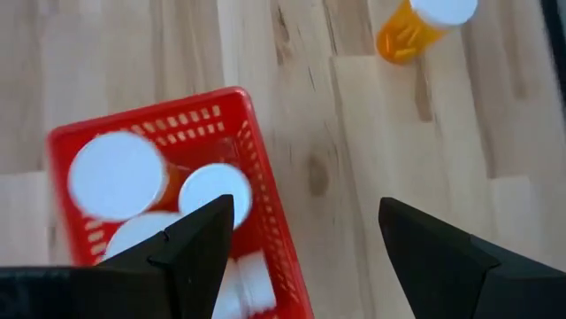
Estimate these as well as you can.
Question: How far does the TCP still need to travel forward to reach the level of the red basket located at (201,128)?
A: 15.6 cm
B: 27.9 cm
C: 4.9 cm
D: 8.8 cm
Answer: D

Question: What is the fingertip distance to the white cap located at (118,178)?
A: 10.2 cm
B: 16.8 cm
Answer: A

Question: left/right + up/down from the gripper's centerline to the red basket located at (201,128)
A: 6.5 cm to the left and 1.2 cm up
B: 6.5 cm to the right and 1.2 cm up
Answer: A

